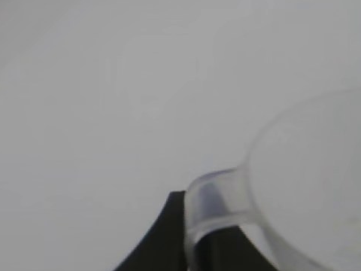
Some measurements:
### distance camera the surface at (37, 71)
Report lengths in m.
0.490 m

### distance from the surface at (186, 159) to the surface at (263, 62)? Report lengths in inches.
5.3 in

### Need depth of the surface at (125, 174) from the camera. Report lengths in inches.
17.1 in

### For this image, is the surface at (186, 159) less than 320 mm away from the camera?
no

